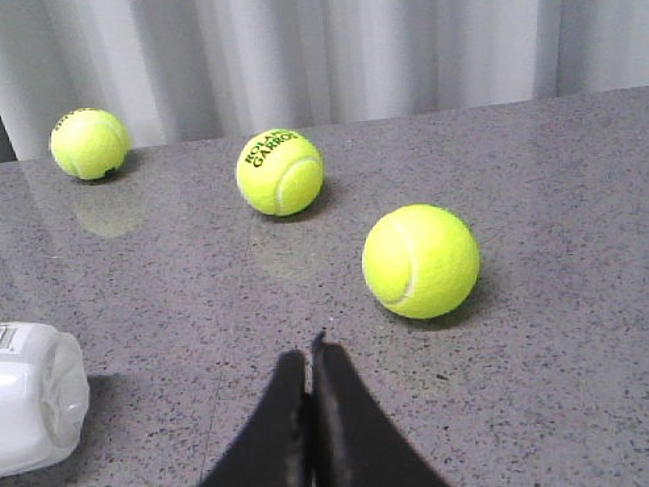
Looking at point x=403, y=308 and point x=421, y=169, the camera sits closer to point x=403, y=308.
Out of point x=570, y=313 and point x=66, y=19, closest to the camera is point x=570, y=313.
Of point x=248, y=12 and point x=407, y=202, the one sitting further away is point x=248, y=12.
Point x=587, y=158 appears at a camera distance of 21 inches.
